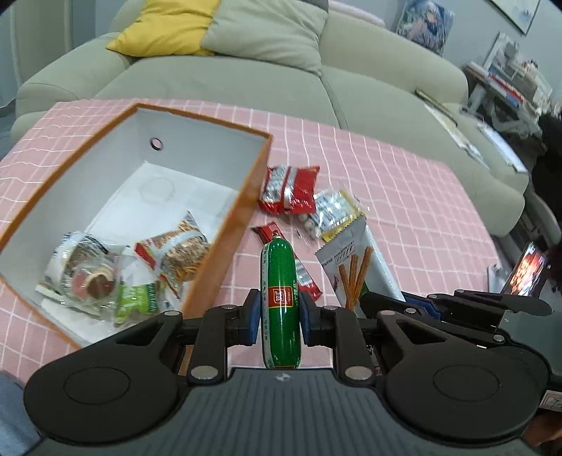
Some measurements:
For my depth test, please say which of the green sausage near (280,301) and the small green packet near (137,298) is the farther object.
The small green packet
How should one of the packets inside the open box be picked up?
It should be gripped gently, so that the packaging is not torn and the contents are not crushed.
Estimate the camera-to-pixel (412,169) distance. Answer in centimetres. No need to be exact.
55 cm
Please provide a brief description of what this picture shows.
A black robotic gripper is positioned over a table holding an open box of packets and several other items, with a pale sofa in the background.
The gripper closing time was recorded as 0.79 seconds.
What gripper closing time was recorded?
0.79 seconds
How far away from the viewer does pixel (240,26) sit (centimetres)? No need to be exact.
67 cm
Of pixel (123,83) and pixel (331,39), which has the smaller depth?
Pixel (123,83)
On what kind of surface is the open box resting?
A table with a checked cloth
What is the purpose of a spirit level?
A spirit level is used to check whether a surface is horizontal or vertical.
